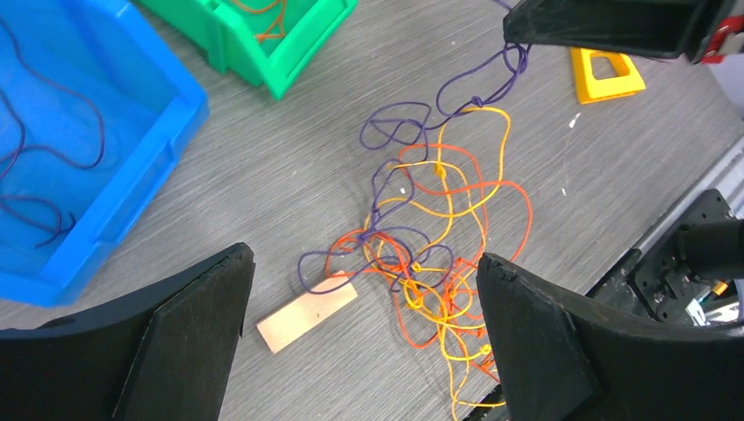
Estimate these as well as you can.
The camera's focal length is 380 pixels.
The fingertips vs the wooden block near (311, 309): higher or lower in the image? Higher
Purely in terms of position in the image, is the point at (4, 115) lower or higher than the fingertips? Higher
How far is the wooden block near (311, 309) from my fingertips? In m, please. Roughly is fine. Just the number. 0.15
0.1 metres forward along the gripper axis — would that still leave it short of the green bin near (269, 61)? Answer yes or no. Yes
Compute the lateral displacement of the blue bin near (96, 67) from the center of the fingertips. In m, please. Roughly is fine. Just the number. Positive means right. -0.18
